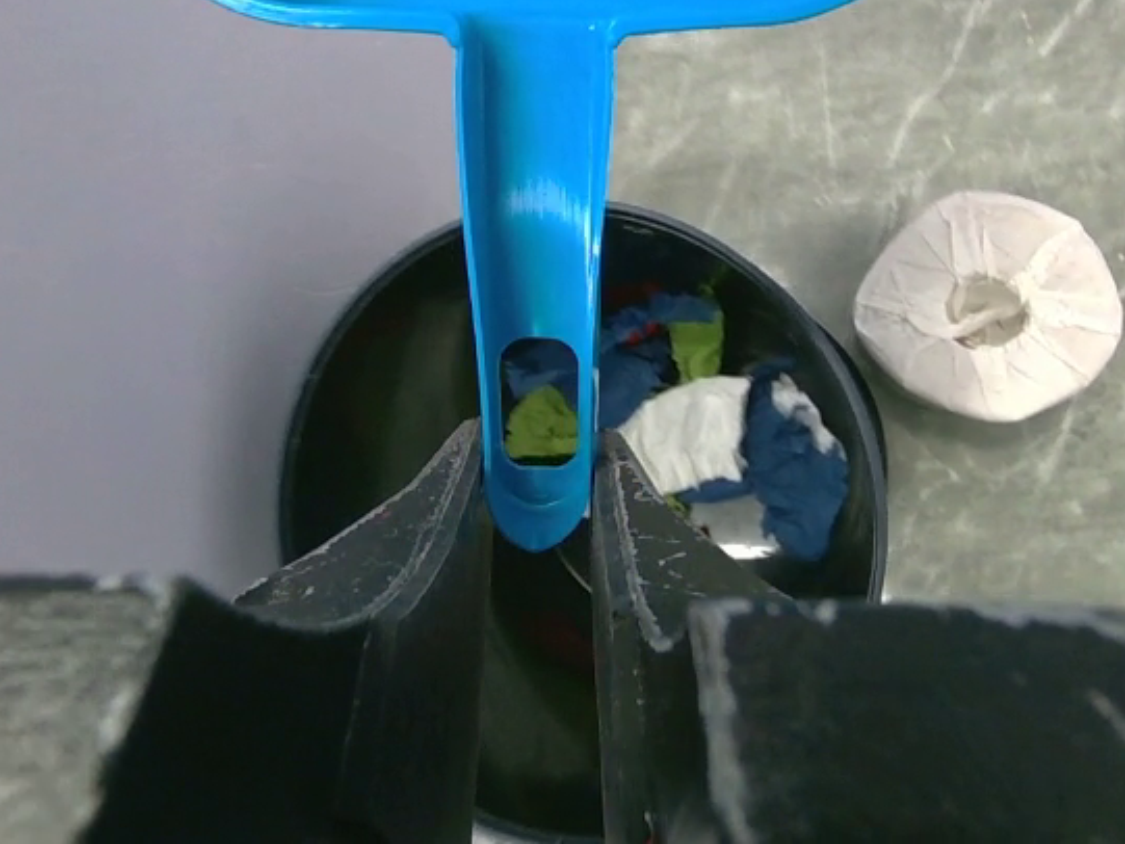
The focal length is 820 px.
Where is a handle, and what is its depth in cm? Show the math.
Location: (531, 80)
Edge pixels: (470, 283), (597, 288)
Size in pixels = √((597 − 470)² + (288 − 283)²) = 127 px
True size ≈ 1.8 cm
Depth = focal length × true size ÷ size in pixels = 820 × 1.8 ÷ 127 = 11.6 cm
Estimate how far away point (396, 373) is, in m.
0.36
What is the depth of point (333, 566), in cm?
8.0
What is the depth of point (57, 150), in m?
0.27
